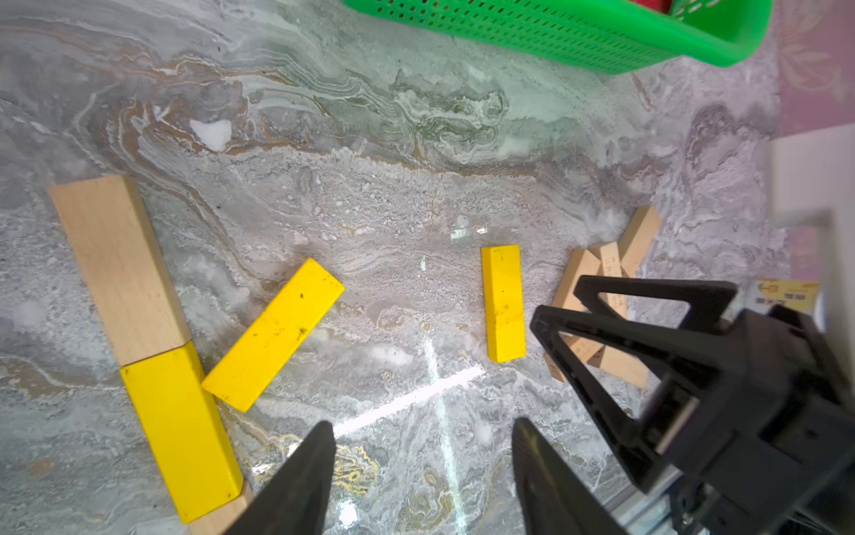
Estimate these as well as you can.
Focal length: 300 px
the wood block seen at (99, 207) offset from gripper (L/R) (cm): 16.4 to the left
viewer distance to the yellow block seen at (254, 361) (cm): 17.8
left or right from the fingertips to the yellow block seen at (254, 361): left
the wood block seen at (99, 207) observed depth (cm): 15.1
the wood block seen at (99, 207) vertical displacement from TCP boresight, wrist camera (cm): 4.3 up
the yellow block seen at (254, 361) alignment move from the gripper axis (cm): 10.1 to the left, 4.1 down
